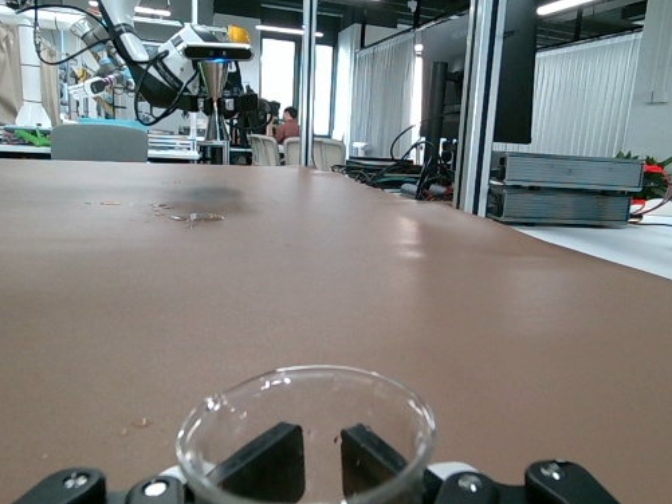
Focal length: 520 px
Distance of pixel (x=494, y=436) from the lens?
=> 21.7cm
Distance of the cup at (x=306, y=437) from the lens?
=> 13.6cm
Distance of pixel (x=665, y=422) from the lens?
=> 23.1cm
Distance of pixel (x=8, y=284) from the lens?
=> 38.9cm
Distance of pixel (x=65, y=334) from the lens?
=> 30.4cm
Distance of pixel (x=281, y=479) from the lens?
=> 13.0cm
